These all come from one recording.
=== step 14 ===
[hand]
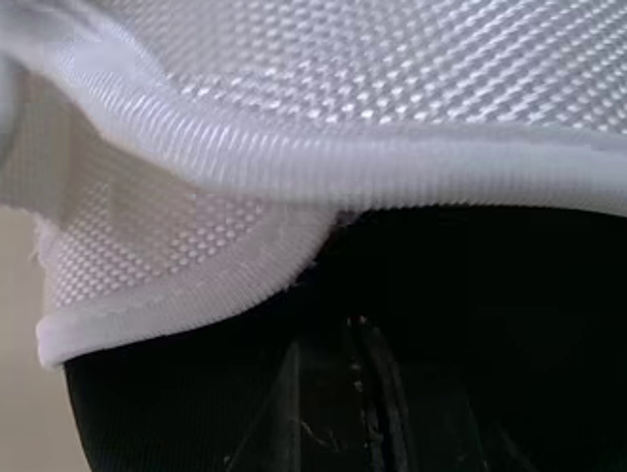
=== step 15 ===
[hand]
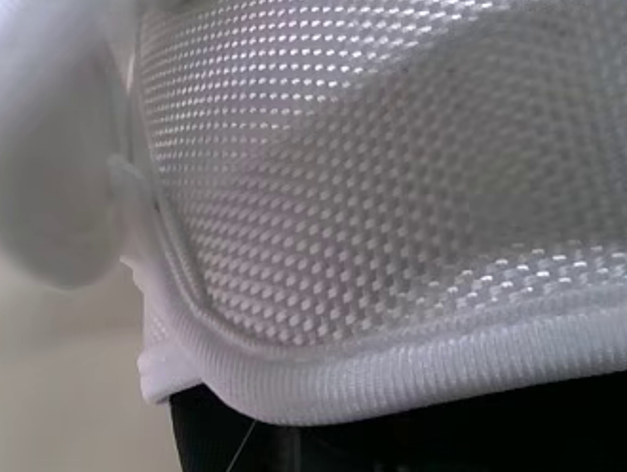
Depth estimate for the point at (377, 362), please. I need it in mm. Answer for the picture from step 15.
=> 61 millimeters
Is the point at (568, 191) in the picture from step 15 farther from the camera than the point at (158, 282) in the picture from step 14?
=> No
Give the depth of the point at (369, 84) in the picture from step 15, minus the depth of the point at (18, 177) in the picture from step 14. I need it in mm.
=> -31 millimeters
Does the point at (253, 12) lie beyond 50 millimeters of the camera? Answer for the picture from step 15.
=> Yes
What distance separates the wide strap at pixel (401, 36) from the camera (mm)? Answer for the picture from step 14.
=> 76 millimeters
